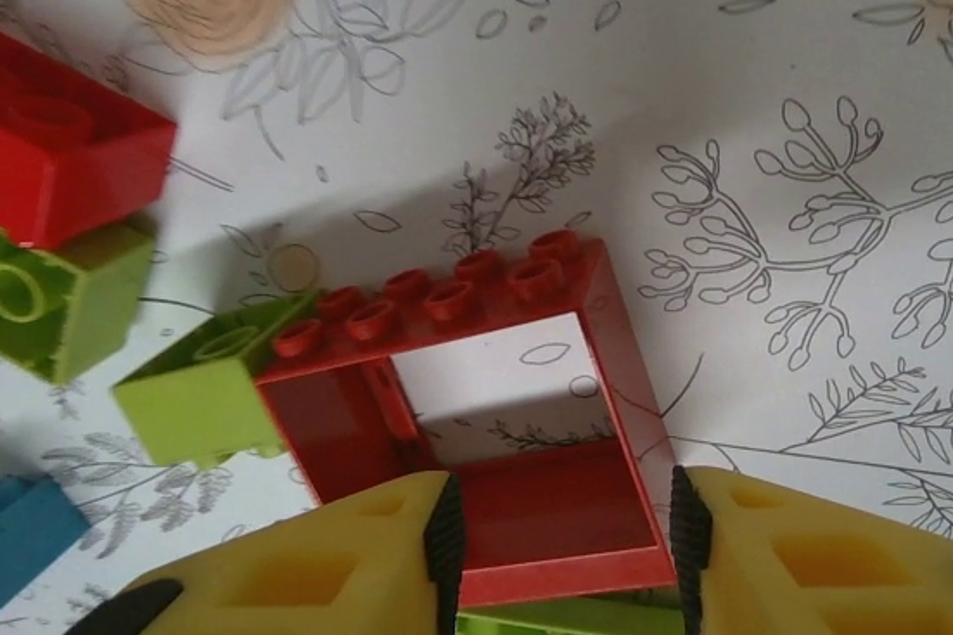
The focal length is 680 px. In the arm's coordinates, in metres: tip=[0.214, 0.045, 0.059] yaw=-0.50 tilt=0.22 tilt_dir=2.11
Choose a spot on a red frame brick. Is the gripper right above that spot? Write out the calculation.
Red frame brick: at (454, 300)
Going straight down, the gripper lands at: (591, 408)
Offset right in the image ≈ -0.023 m
Offset up in the image ≈ 0.018 m
Image right, in the arm's axes = (cos(yaw), sin(yaw)) = (cos(-0.50), sin(-0.50)) = (0.878, -0.479)
Image up, in the arm's axes = (-sin(yaw), cos(yaw)) = (0.479, 0.878)
Move = offset right × image right + offset up × image up = -0.023 × (0.878, -0.479) + 0.018 × (0.479, 0.878) = (-0.012, 0.027) m
Target = tip + move = (0.214, 0.045) + (-0.012, 0.027) = (0.202, 0.072) m
Length of the move = √((-0.012)² + 0.027²) = 0.030 m
Lined up (within 0.02 m)? 0.030 ≥ 0.02, so no
